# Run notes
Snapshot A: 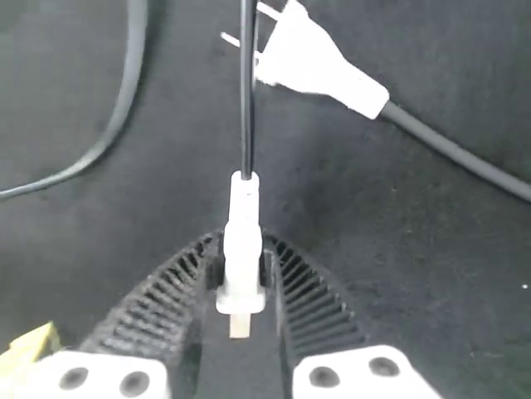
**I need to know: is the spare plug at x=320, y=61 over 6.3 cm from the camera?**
Yes.

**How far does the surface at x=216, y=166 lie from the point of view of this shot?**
14.7 cm.

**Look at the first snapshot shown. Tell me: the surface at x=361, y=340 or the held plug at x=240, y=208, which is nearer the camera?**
The surface at x=361, y=340.

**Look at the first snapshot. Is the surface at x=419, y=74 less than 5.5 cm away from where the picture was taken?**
No.

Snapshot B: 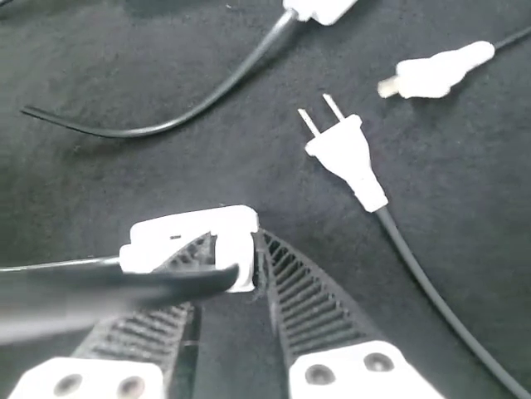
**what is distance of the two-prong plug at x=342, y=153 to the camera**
16.9 cm.

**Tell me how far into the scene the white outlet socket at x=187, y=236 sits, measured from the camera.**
13.1 cm.

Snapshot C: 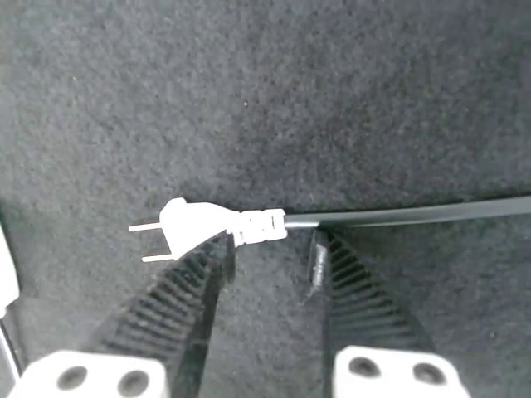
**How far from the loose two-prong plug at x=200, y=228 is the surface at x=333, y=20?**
9.1 cm.

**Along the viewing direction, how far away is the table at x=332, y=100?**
12.7 cm.

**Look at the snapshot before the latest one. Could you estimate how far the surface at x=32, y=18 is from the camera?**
19.3 cm.

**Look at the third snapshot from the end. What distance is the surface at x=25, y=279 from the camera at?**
17.6 cm.

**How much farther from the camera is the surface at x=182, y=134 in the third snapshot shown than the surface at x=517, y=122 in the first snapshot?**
2.1 cm.

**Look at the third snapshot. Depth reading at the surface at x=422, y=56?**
11.5 cm.

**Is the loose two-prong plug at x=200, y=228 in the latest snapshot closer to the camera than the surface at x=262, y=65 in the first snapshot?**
No.

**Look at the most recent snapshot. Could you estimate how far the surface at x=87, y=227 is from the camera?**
17.6 cm.

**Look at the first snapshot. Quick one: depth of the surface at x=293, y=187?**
14.4 cm.

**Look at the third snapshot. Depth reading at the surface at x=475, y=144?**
12.0 cm.

